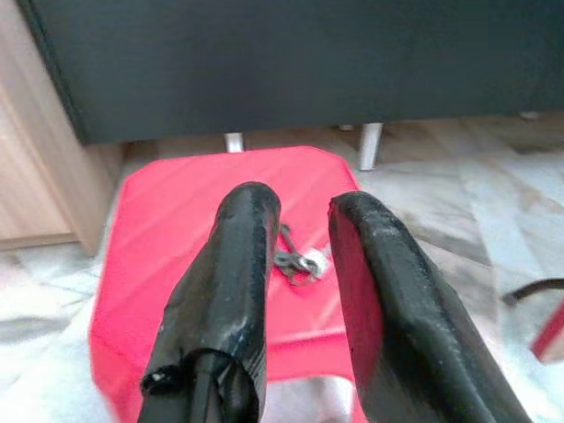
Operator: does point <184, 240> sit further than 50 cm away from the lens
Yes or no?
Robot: no
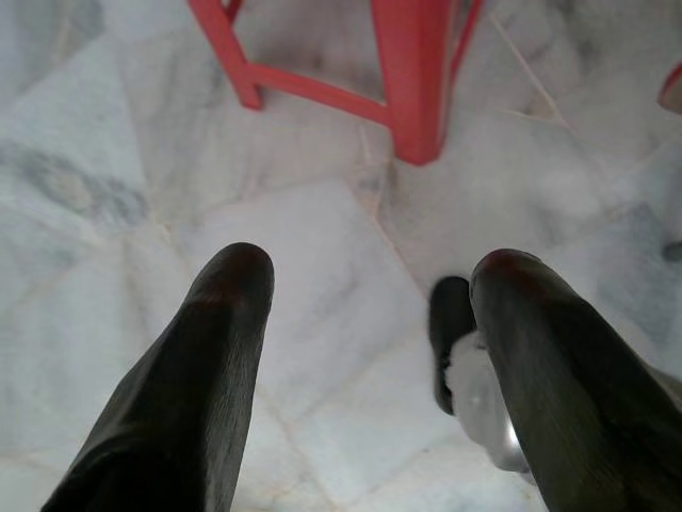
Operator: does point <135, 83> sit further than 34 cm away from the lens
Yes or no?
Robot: yes
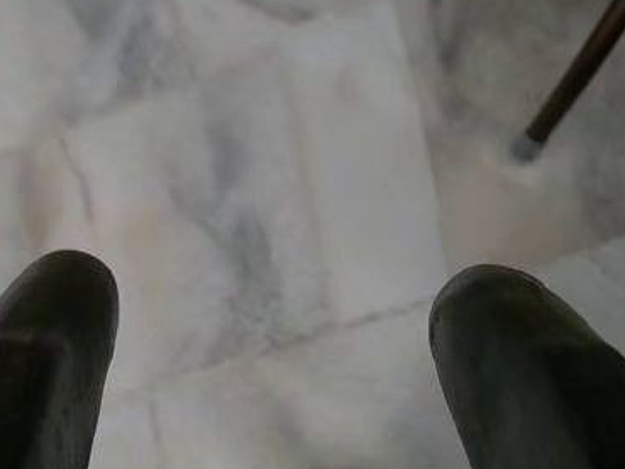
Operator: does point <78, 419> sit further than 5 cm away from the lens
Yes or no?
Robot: yes
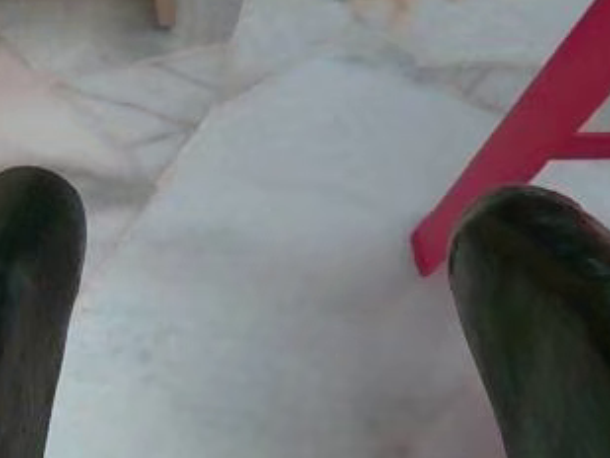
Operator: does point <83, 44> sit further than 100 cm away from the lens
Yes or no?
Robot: no
